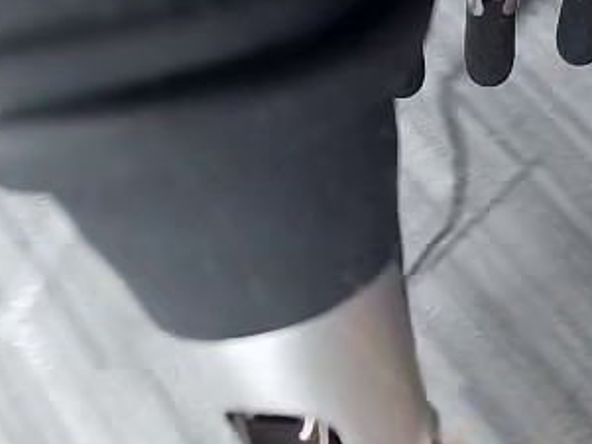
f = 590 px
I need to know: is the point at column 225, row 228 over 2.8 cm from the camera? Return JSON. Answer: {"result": true}
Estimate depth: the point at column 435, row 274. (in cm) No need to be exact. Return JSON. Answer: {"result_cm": 66}
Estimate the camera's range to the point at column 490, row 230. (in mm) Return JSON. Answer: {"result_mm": 620}
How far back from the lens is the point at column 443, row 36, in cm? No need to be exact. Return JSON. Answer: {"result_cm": 64}
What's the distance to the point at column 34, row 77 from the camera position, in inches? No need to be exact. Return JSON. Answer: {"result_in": 2}
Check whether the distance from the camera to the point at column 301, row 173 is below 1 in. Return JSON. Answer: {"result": false}
